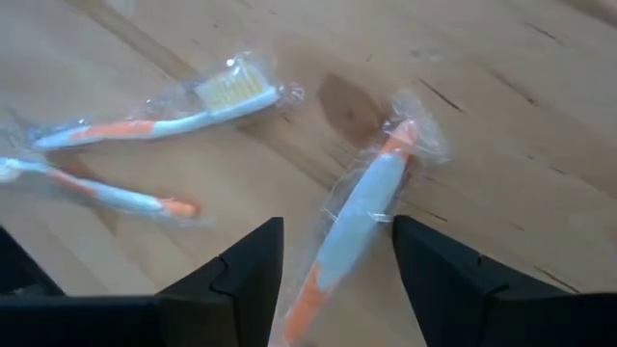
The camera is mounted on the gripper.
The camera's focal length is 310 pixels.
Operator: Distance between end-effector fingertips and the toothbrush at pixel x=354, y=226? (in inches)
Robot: 0.2 inches
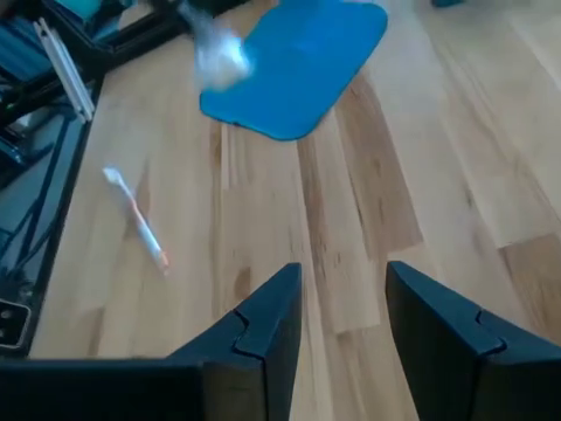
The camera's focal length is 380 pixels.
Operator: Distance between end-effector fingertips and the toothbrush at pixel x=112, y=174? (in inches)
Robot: 17.4 inches
